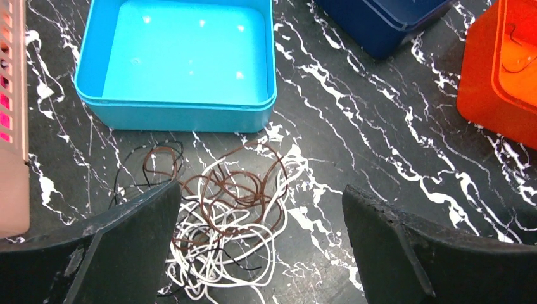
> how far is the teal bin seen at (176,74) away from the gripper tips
around 22 centimetres
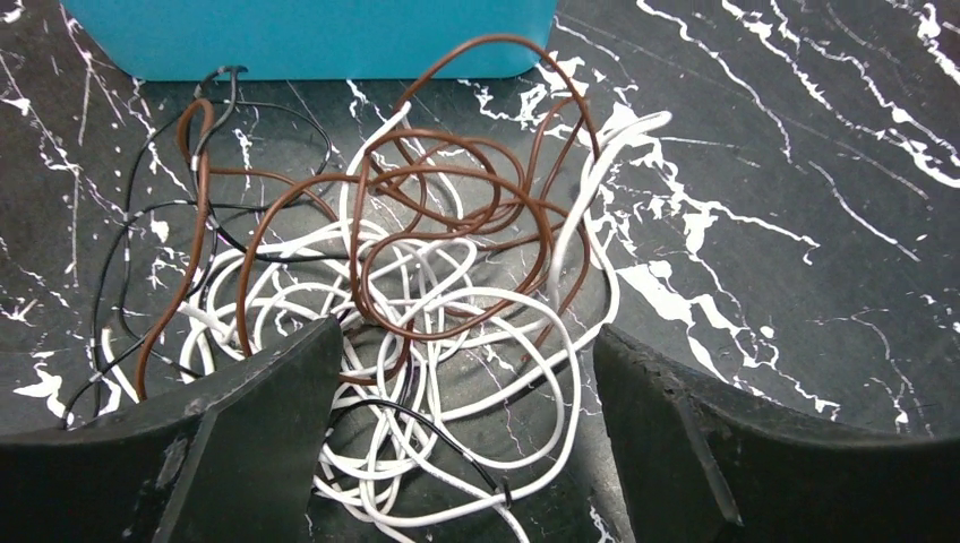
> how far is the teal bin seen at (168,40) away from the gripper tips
around 15 centimetres
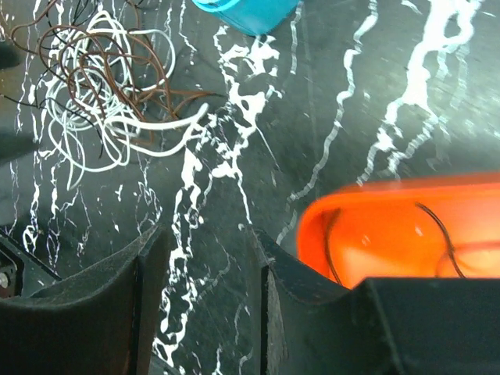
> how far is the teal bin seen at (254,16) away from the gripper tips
around 13 centimetres
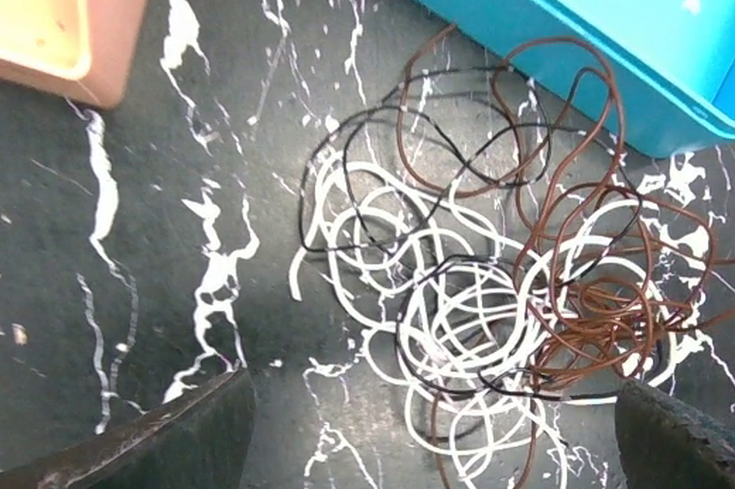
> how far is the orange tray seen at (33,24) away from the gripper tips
around 21 centimetres
